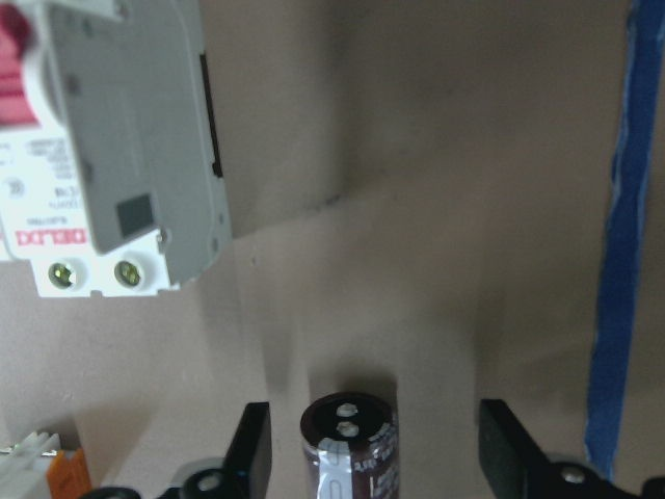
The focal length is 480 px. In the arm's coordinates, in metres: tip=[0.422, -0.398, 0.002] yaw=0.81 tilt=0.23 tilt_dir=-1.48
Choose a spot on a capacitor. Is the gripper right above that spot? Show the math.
Capacitor: at (350, 450)
Going straight down, the gripper lands at: (372, 423)
Gap right in the picture: about -0.005 m
Gap up in the picture: about 0.006 m (measured in the arm's xy plane; from this camera angle, the point appears below the landing spot)
Picture right, in the arm's axes = (cos(yaw), sin(yaw)) = (cos(0.81), sin(0.81)) = (0.689, 0.724)
Picture up, in the arm's axes = (-sin(yaw), cos(yaw)) = (-0.724, 0.689)
Move = gap right * picture right + gap up * picture up = -0.005 * (0.689, 0.724) + 0.006 * (-0.724, 0.689) = (-0.008, 0.001) m
Target = tip + move = (0.422, -0.398) + (-0.008, 0.001) = (0.414, -0.397) m
Length of the move = sqrt((-0.008)^2 + 0.001^2) = 0.008 m
Lined up (within 0.02 m)? 0.008 < 0.02, so yes
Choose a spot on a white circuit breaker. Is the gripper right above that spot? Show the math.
White circuit breaker: at (115, 146)
Going straight down, the gripper lands at: (372, 423)
Gap right in the picture: about -0.047 m
Gap up in the picture: about 0.095 m
Picture right, in the arm's axes = (cos(yaw), sin(yaw)) = (cos(0.81), sin(0.81)) = (0.689, 0.724)
Picture up, in the arm's axes = (-sin(yaw), cos(yaw)) = (-0.724, 0.689)
Move = gap right * picture right + gap up * picture up = -0.047 * (0.689, 0.724) + 0.095 * (-0.724, 0.689) = (-0.101, 0.031) m
Target = tip + move = (0.422, -0.398) + (-0.101, 0.031) = (0.321, -0.367) m
Length of the move = sqrt((-0.101)^2 + 0.031^2) = 0.106 m
Lined up (within 0.02 m)? 0.106 >= 0.02, so no
